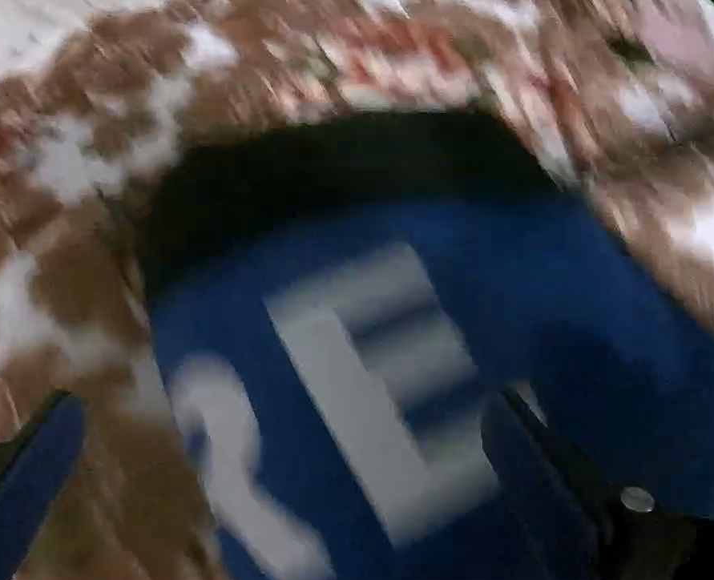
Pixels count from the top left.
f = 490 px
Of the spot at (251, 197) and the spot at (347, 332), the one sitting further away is the spot at (251, 197).
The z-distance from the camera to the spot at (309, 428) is 18 cm.
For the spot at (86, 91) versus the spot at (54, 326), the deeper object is the spot at (86, 91).
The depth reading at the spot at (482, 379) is 19 cm.
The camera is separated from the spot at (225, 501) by 19 cm.
